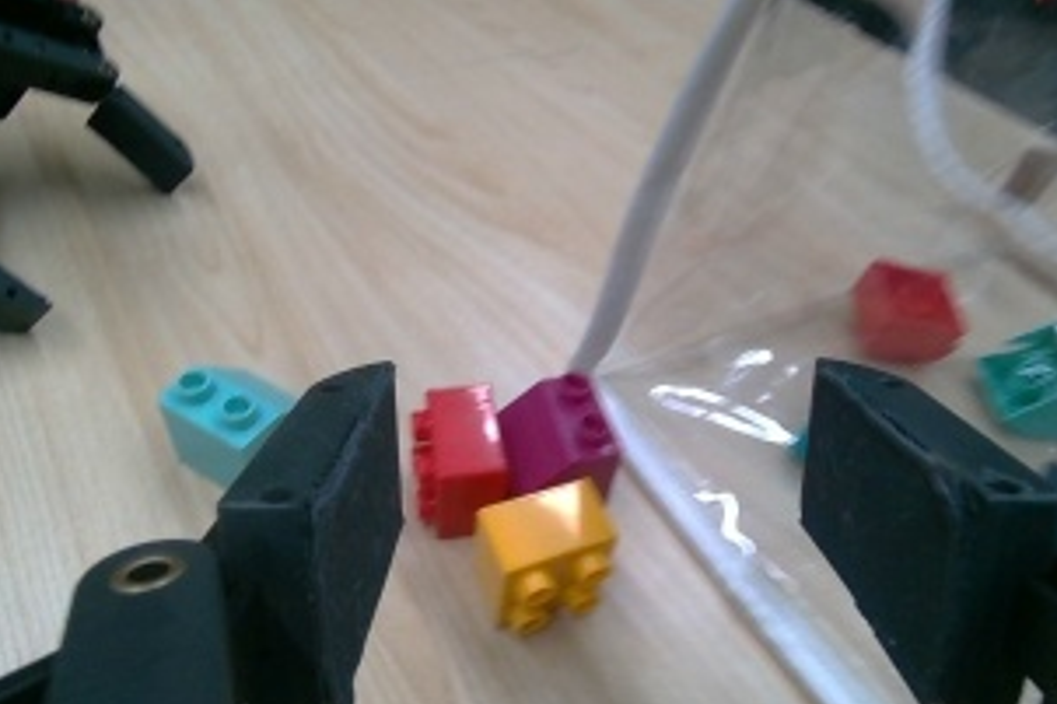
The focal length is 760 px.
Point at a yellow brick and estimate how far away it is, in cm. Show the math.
Pixel: (544, 534)
Edge pixels: (480, 578), (615, 539)
Size in pixels = sqrt((615 - 480)**2 + (578 - 539)**2) = 141 px
True size ~ 3.7 cm
Depth = focal length * true size / size in pixels = 760 * 3.7 / 141 = 19.9 cm
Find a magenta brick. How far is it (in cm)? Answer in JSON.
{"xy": [554, 429], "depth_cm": 22.1}
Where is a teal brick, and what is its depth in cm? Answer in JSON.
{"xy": [225, 404], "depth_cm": 20.7}
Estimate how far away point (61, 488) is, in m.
0.219
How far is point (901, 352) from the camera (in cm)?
28.8
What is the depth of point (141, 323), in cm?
26.7
